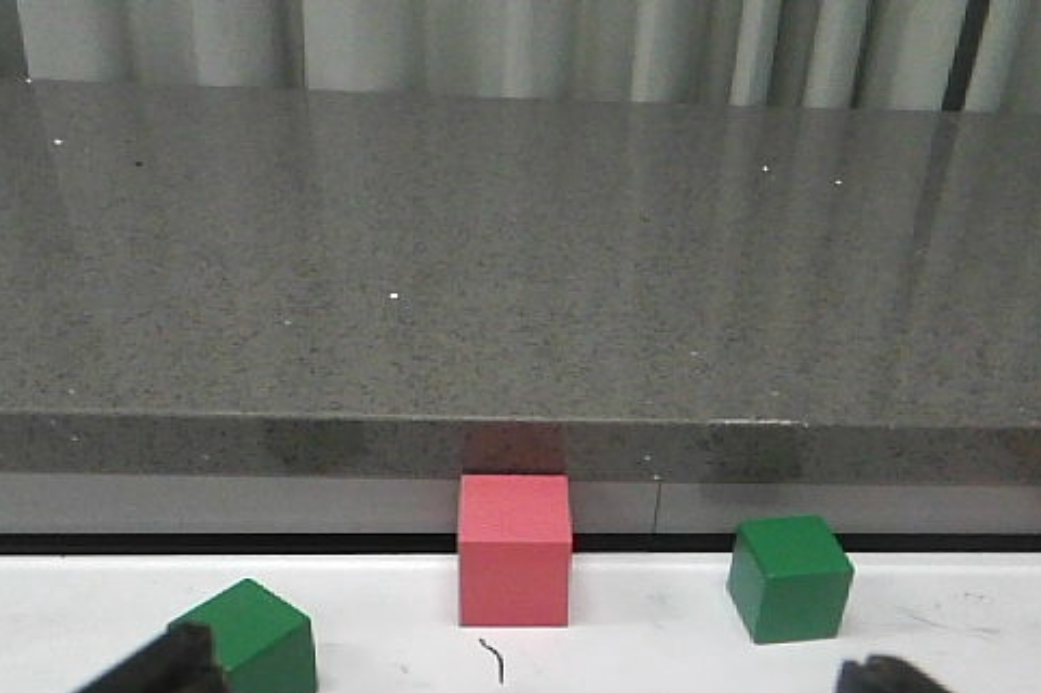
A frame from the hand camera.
Question: Does the green cube at [789, 573] appear somewhere other than left of the photo's centre?
Answer: Yes.

Question: Facing the camera, which way do I nudge the green cube at [789, 573] so it gets nearer the pink cube at [515, 517], my left or right?
Answer: Right.

